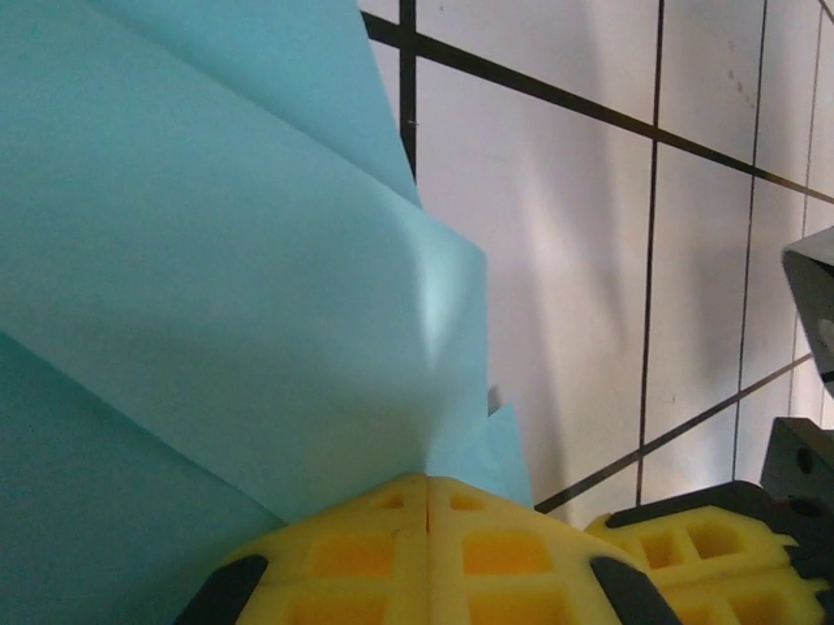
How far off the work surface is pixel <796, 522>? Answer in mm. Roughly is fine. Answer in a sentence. Its height is 47 mm.
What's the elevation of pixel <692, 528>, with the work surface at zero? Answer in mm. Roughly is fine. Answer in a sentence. Its height is 29 mm.
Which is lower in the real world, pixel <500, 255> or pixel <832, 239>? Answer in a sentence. Pixel <500, 255> is lower.
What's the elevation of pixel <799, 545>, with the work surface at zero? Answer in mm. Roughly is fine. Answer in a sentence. Its height is 49 mm.
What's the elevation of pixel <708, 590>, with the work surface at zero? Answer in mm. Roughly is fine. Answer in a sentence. It's 38 mm up.
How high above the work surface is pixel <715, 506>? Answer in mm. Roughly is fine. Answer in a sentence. Its height is 31 mm.
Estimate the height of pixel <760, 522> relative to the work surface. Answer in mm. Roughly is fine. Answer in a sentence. It's 41 mm up.
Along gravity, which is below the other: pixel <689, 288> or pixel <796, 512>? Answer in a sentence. It's pixel <689, 288>.
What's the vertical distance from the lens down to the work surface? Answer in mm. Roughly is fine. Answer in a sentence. The camera is at 70 mm.
